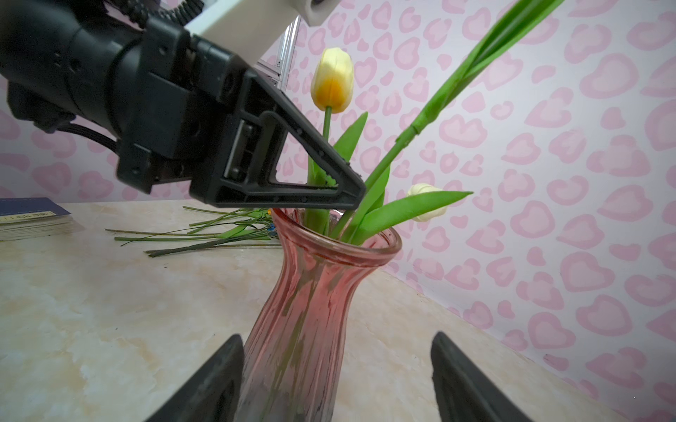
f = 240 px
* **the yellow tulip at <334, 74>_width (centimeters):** 3.1
